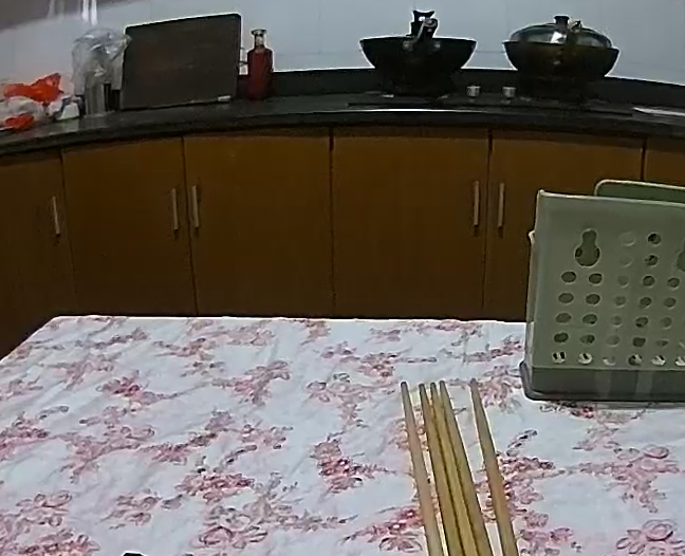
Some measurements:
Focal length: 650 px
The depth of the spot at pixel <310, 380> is 470 millimetres.
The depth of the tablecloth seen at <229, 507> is 329 millimetres.
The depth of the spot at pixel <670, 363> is 410 millimetres.
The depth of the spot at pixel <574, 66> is 1609 millimetres.
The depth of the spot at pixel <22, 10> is 2146 millimetres.
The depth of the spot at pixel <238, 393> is 454 millimetres.
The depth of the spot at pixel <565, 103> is 1641 millimetres.
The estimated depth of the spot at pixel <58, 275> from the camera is 1776 millimetres.
